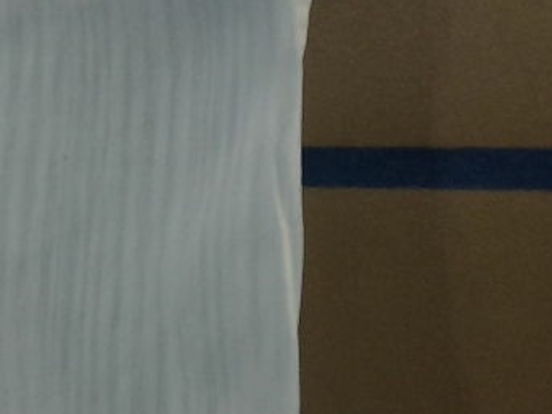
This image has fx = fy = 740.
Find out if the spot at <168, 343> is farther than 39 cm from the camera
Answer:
No.
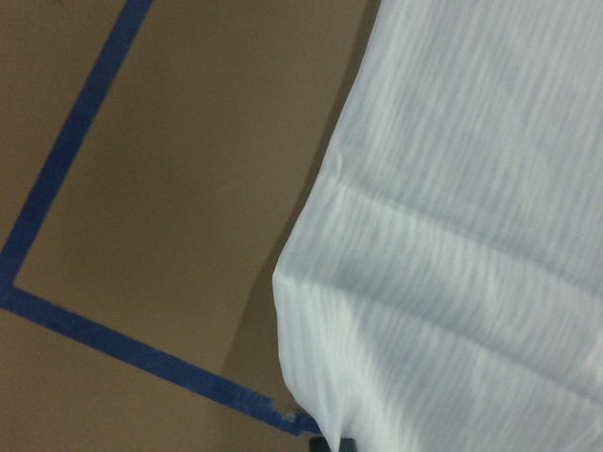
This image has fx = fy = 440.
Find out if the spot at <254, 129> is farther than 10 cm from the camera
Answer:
Yes.
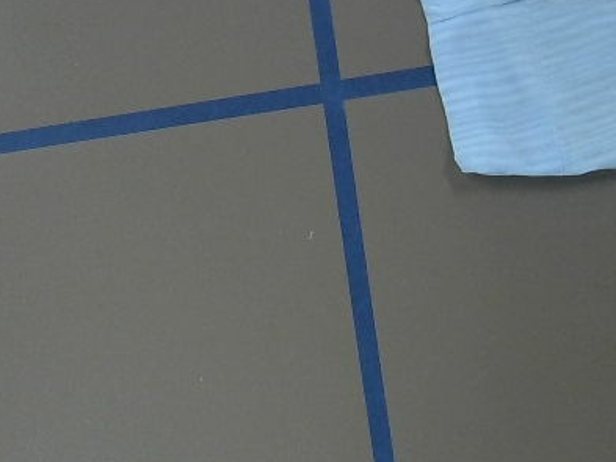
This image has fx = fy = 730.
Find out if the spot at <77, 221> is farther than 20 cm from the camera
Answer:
Yes.
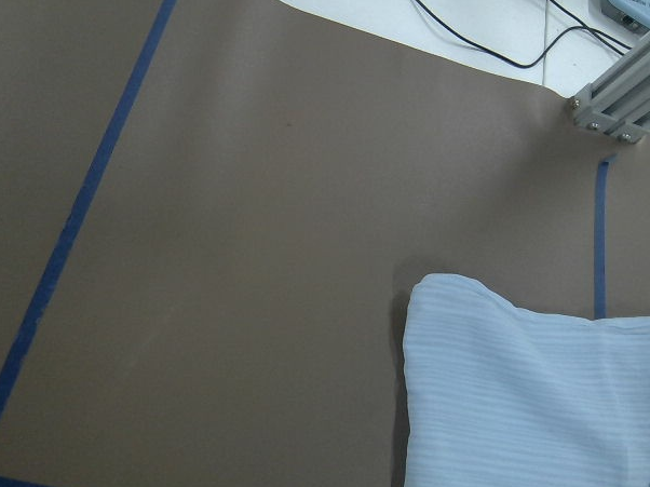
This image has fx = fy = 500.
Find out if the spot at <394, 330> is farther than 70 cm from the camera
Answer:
No.
